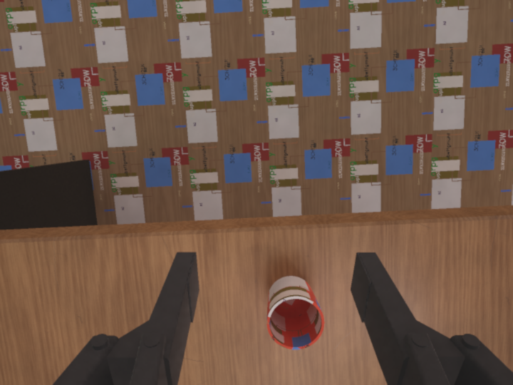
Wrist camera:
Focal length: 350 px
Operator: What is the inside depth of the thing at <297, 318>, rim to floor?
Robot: 2.9cm.
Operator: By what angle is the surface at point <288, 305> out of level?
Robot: 0 degrees.
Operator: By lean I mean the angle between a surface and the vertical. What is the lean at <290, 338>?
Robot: 2 degrees.
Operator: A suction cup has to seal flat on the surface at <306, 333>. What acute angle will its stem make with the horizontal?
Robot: 2 degrees.
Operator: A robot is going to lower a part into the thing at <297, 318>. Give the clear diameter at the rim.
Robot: 2.8cm.
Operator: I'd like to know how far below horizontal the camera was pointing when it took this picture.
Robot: 81 degrees.
